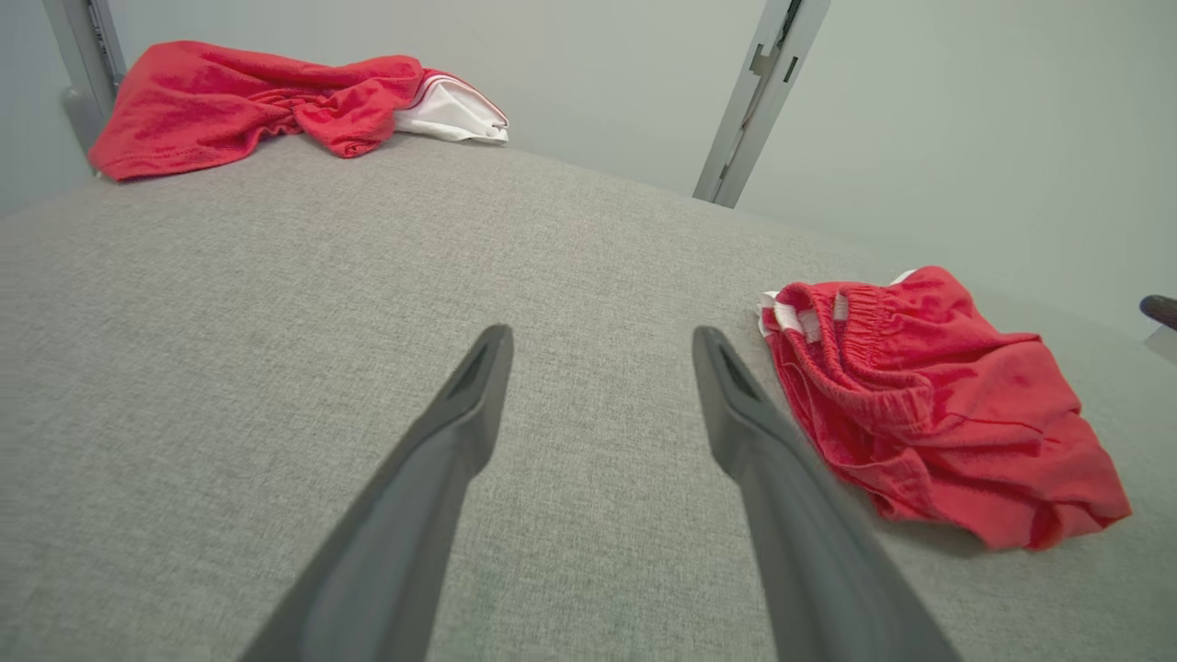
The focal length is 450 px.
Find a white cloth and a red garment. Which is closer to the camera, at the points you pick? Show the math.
White cloth: at (451, 113), depth ~ 42.8 cm
Red garment: at (933, 401), depth ~ 19.1 cm
Depths: 19.1 < 42.8
Answer: red garment
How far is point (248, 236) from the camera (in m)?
0.248
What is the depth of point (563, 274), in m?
0.279
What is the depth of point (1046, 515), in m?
0.192
